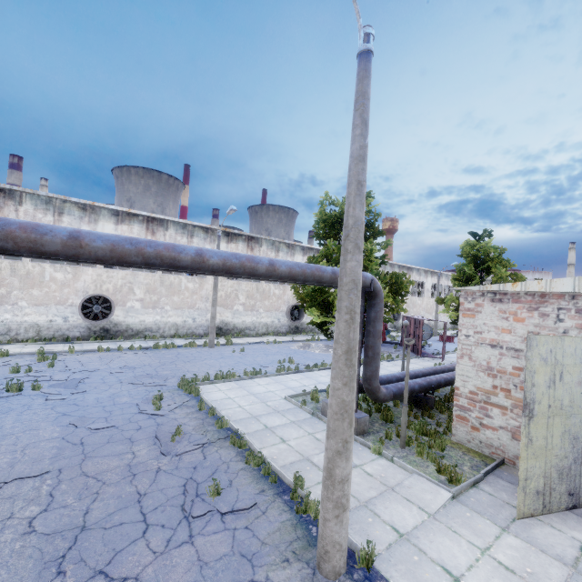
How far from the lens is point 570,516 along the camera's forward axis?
6430mm

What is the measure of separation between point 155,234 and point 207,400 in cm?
1718

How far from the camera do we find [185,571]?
15.0 ft

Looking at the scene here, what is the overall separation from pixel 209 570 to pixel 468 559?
4.47 m

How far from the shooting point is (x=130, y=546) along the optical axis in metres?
4.93

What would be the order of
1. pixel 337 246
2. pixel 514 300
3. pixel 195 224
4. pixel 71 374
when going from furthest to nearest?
pixel 195 224 > pixel 71 374 > pixel 337 246 > pixel 514 300

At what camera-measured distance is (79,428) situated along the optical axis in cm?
873

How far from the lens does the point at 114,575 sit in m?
4.44

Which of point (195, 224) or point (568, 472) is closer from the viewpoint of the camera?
point (568, 472)

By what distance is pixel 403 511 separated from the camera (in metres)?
6.21

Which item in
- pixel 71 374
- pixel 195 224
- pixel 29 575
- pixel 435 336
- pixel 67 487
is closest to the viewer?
pixel 29 575

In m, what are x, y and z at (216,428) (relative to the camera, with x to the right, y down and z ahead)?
(-2.37, 4.40, 9.29)

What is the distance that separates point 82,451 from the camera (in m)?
7.58

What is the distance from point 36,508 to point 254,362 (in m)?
13.1

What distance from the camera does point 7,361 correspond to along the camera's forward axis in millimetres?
14812

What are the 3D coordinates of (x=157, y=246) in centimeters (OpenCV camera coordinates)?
(-271, -90, 591)

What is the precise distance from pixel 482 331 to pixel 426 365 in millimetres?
13357

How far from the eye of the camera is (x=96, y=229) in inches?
842

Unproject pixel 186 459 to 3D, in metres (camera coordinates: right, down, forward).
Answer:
(-2.70, 4.37, 7.54)

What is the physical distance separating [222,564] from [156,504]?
2.02 m

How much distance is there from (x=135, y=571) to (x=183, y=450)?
3.42 metres

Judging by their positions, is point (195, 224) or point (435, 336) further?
point (435, 336)

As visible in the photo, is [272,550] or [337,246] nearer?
[272,550]
